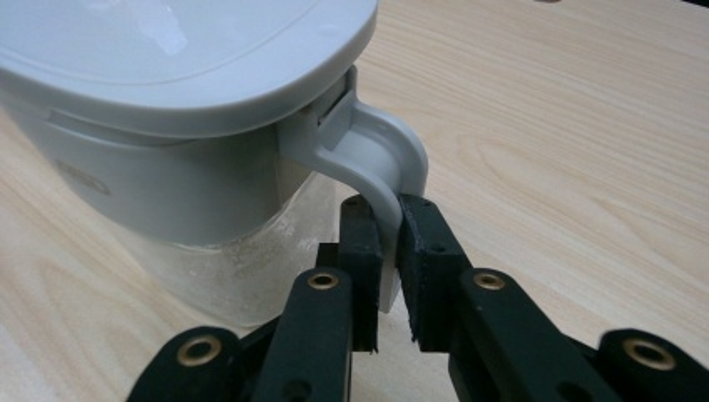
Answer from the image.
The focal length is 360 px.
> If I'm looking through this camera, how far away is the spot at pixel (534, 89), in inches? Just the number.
10
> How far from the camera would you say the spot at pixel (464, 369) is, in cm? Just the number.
7
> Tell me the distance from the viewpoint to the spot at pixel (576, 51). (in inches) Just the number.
12
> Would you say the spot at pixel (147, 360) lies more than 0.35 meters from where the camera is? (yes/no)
No.
